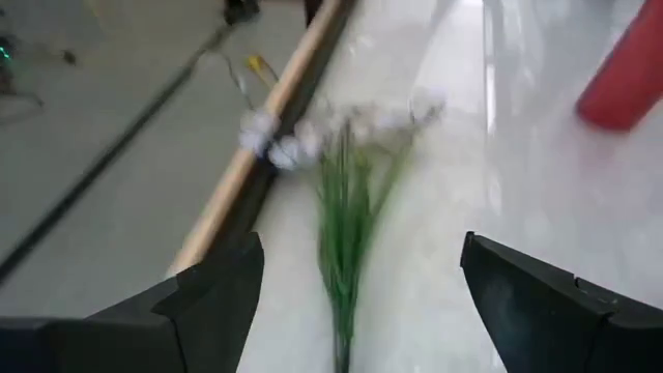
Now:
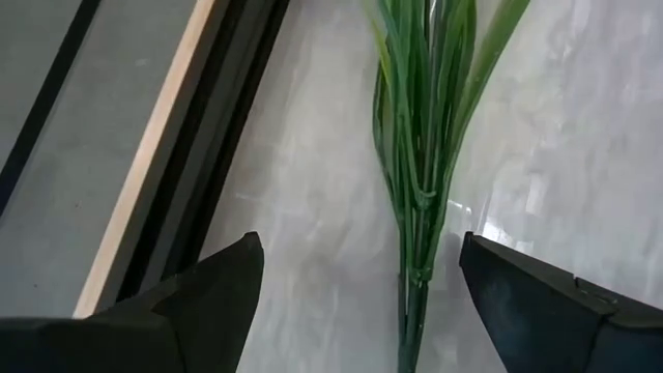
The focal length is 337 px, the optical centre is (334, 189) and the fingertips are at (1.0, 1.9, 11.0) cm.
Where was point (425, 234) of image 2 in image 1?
[345, 311]
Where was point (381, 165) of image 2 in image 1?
[321, 275]
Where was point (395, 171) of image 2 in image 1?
[328, 275]
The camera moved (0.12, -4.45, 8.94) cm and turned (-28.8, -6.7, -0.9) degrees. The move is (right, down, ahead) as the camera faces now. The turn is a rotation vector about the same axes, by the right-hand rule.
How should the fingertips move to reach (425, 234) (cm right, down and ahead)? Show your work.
Same point in image 1: (345, 311)
Lens distortion: small
Corrected for the turn = (345, 311) rotated by (28.8, 6.7, 0.9) degrees = (384, 137)
Disparity in y = 137 − 234 = -97 px
Pixels from centre = 137 − 189 = -52 px
Depth = (focal length × move down − pixels from centre × move ahead) ÷ disparity = (337 × (-4.45) − (-52) × 8.94) ÷ (-97) = (-1499.65 − (-464.88)) ÷ (-97) = -1034.77 ÷ (-97) = 10.7 cm
Right of the camera = (x − centre x) × depth ÷ focal length = (425 − 334) × 10.7 ÷ 337 = 2.9 cm
Down from the camera = (y − centre y) × depth ÷ focal length = (234 − 189) × 10.7 ÷ 337 = 1.4 cm
From the fingertips = (right, down, depth) − fingertips = (2.9, 1.4, 10.7) − (1.0, 1.9, 11.0) = (1.9, -0.5, -0.3) cm
Between the fingers? yes
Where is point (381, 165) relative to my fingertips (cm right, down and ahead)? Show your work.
Same point in image 1: (321, 275)
Lens distortion: small
Corrected for the turn = (321, 275) rotated by (28.8, 6.7, 0.9) degrees = (361, 102)
Disparity in y = 102 − 165 = -63 px
Pixels from centre = 102 − 189 = -87 px
Depth = (focal length × move down − pixels from centre × move ahead) ÷ disparity = (337 × (-4.45) − (-87) × 8.94) ÷ (-63) = (-1499.65 − (-777.78)) ÷ (-63) = -721.87 ÷ (-63) = 11.5 cm
Right of the camera = (x − centre x) × depth ÷ focal length = (381 − 334) × 11.5 ÷ 337 = 1.6 cm
Down from the camera = (y − centre y) × depth ÷ focal length = (165 − 189) × 11.5 ÷ 337 = -0.8 cm
From the fingertips = (right, down, depth) − fingertips = (1.6, -0.8, 11.5) − (1.0, 1.9, 11.0) = (0.6, -2.7, 0.5) cm
Between the fingers? no
